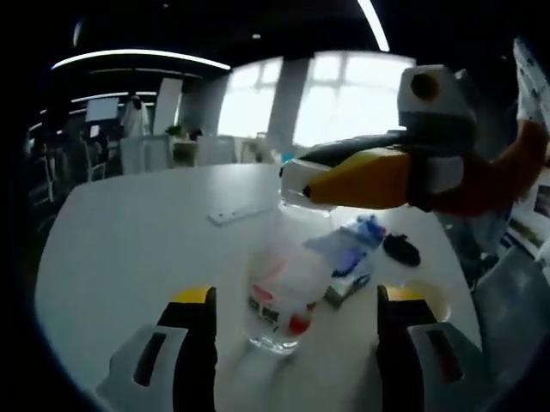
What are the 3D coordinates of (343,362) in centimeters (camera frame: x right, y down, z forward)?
(5.4, 16.1, 13.8)

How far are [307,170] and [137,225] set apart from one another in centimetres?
38.4

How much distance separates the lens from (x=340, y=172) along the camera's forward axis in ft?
0.253

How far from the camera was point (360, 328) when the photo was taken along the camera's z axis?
18.4 cm

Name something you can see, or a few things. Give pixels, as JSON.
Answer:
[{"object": "clear plastic bottle", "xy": [284, 287]}, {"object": "white round-edged table", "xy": [129, 250]}]

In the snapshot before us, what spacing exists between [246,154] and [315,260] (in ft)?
10.384

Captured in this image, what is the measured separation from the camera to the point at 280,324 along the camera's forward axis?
102 millimetres

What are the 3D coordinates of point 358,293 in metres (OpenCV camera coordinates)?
(0.101, 0.126, 0.247)

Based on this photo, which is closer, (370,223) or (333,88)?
(370,223)

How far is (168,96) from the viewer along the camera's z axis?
3.505 m

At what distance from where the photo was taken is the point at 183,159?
355.3 cm

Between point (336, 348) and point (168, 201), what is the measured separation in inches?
19.34

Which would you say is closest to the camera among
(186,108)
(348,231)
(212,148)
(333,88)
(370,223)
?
(348,231)

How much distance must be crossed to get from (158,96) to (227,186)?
17.537 ft

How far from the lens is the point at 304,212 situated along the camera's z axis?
9.2 cm

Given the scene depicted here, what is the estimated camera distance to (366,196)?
0.257 feet

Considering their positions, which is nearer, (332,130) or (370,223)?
(370,223)

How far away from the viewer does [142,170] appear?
887 millimetres
